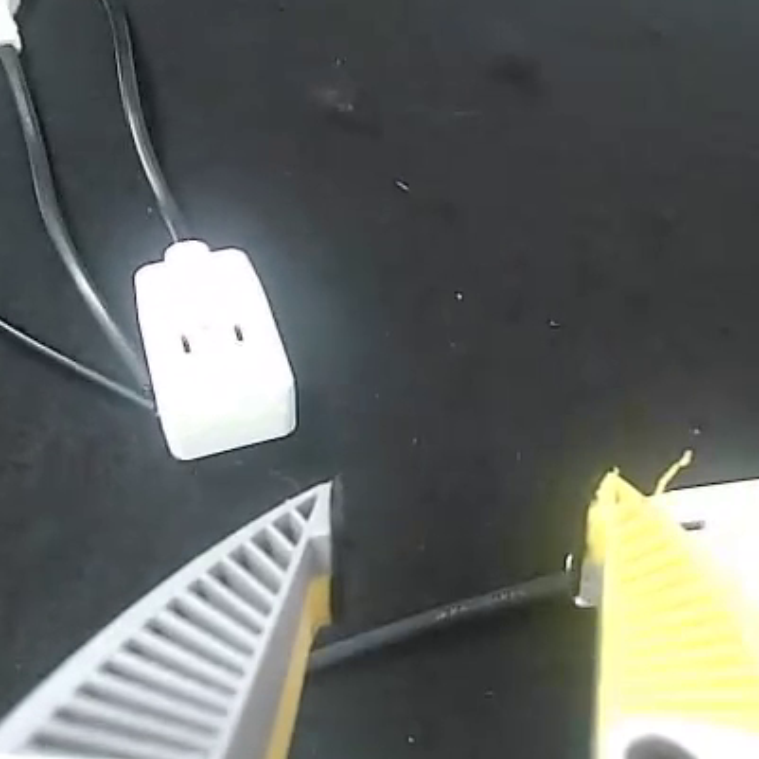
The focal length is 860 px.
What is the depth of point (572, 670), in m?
0.19
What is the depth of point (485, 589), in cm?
19.3
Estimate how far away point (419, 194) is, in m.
0.25
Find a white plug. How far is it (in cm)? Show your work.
Position in the image: (222, 377)
Opposite edges: (187, 240), (238, 446)
Apparent size = √((238 - 187)² + (446 - 240)²) = 212 px
Physical size ≈ 5.0 cm
Distance = focal length · physical size / apparent size = 860 · 5.0 / 212 = 20.3 cm
